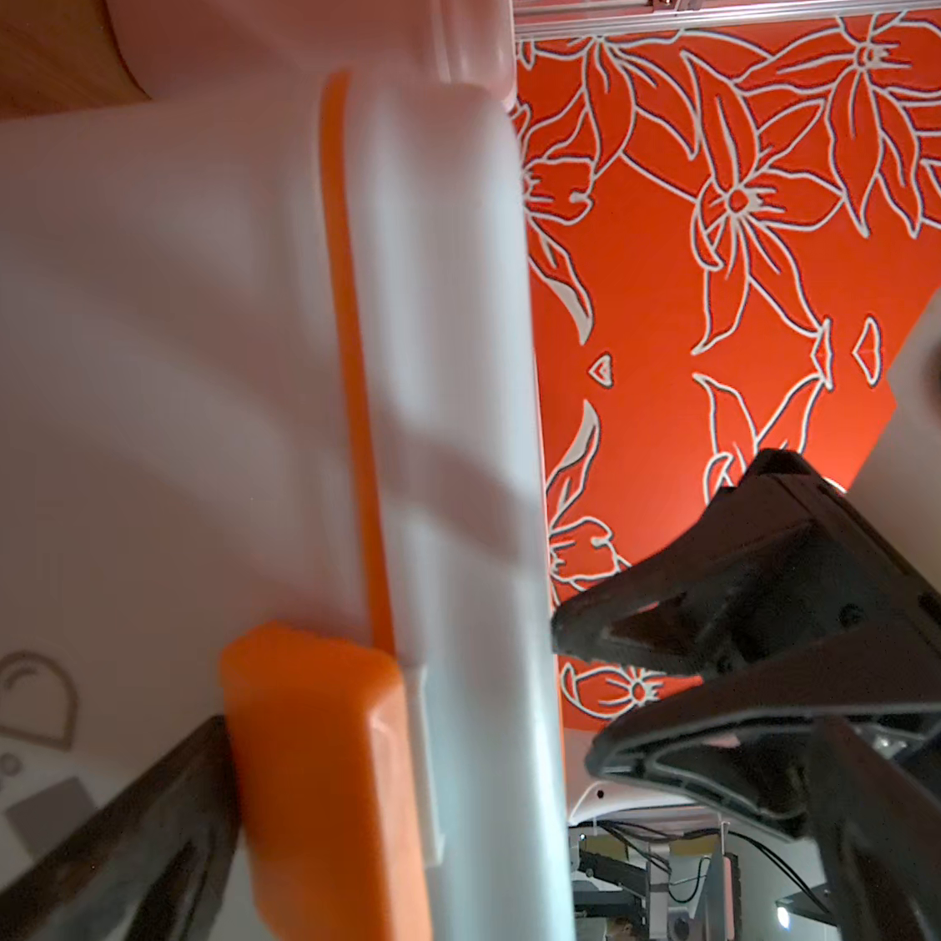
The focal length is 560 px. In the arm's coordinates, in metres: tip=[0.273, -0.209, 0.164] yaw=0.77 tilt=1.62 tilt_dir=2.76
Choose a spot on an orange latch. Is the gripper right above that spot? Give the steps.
Orange latch: at (321, 791)
Where the gripper would land: (53, 798)
Error right in the image: about -0.008 m (measured parallel to the ground, though from here the point appears right of the landing spot)
Error up in the image: about -0.018 m
Image right, in the arm's axes = (cos(yaw), sin(yaw)) = (cos(0.77), sin(0.77)) = (0.718, 0.696)
Image up, in the arm's axes = (-sin(yaw), cos(yaw)) = (-0.696, 0.718)
Move = error right * image right + error up * image up = -0.008 * (0.718, 0.696) + (-0.018) * (-0.696, 0.718) = (0.007, -0.018) m
Goal = tip + move = (0.273, -0.209) + (0.007, -0.018) = (0.280, -0.227) m
Distance to move = sqrt(0.007^2 + (-0.018)^2) = 0.019 m
Lined up (within 0.02 m)? 0.019 < 0.02, so yes
